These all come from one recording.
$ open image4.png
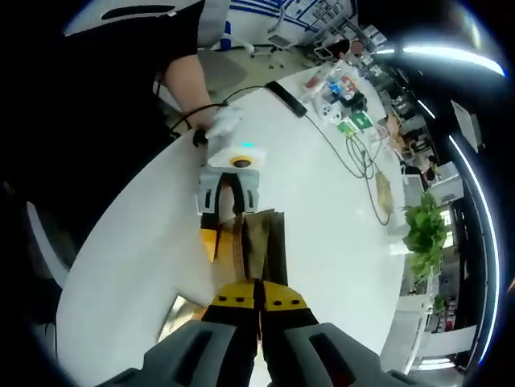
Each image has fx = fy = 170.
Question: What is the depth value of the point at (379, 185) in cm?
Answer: Approx. 70.5 centimeters

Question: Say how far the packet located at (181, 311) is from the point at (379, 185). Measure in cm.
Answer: Approx. 88.9 centimeters

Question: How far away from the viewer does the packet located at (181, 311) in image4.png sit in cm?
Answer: Approx. 20.3 centimeters

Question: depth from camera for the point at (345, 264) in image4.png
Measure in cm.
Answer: Approx. 43.0 centimeters

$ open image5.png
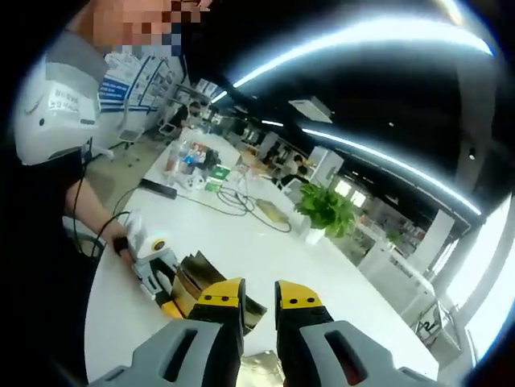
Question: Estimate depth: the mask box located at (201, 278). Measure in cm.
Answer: Approx. 18.1 centimeters

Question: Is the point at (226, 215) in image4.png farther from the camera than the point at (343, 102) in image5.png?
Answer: No

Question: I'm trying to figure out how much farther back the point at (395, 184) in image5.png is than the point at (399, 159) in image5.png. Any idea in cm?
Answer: Approx. 128.0 centimeters

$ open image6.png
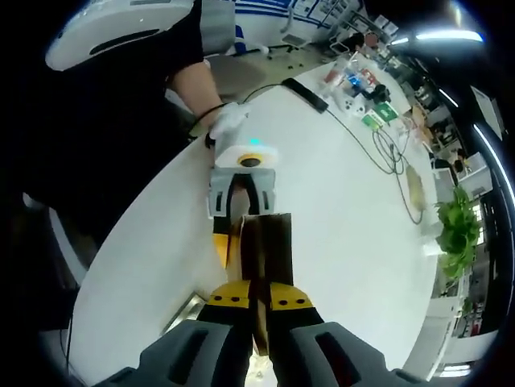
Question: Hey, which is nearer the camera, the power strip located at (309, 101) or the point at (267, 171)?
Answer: The point at (267, 171)

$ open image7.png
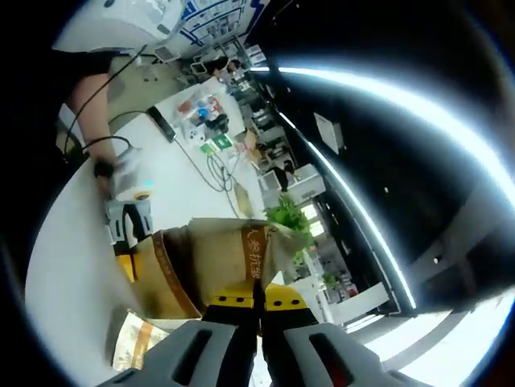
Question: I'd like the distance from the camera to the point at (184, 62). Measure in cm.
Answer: Approx. 318.7 centimeters

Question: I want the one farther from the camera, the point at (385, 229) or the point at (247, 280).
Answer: The point at (385, 229)

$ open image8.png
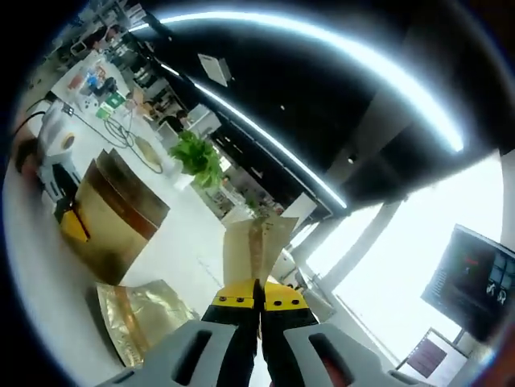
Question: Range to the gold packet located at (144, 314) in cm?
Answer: Approx. 15.5 centimeters

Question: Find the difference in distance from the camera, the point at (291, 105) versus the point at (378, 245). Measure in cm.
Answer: Approx. 86.4 centimeters

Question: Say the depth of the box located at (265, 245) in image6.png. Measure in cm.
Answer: Approx. 11.3 centimeters

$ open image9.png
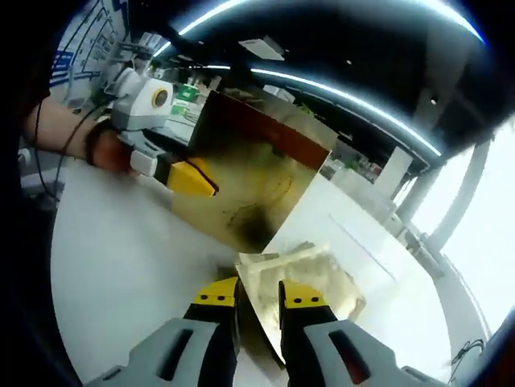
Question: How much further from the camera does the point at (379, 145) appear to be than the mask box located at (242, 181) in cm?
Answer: Approx. 461.2 centimeters

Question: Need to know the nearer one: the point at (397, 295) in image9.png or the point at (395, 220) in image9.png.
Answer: The point at (397, 295) in image9.png

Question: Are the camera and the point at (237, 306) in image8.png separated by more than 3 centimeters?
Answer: Yes

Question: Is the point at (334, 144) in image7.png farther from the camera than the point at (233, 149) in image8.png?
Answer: No

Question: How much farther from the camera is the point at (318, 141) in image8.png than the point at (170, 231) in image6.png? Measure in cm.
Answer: 303.4 centimeters

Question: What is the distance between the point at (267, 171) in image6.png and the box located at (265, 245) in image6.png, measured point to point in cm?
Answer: Approx. 14.5 centimeters

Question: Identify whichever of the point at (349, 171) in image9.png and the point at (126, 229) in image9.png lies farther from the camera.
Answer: The point at (349, 171) in image9.png

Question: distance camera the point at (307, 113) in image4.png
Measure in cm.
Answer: Approx. 54.5 centimeters

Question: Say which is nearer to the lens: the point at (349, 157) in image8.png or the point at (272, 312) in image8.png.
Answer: The point at (272, 312) in image8.png

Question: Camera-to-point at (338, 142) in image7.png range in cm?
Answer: Approx. 376.9 centimeters

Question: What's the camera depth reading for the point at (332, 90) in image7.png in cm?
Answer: Approx. 287.0 centimeters

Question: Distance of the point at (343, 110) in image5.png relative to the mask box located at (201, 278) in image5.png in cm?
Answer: Approx. 392.5 centimeters

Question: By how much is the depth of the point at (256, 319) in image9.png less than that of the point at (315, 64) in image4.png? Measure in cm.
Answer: 271.7 centimeters

